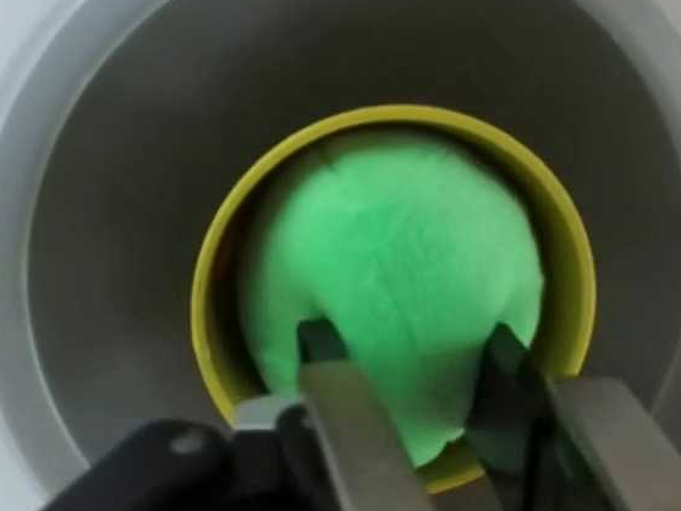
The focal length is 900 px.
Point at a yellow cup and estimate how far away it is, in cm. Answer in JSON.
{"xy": [232, 382], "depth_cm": 17.7}
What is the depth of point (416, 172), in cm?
16.4
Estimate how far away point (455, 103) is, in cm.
18.4
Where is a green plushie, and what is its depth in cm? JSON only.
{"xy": [390, 249], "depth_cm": 16.1}
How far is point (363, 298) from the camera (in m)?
0.161
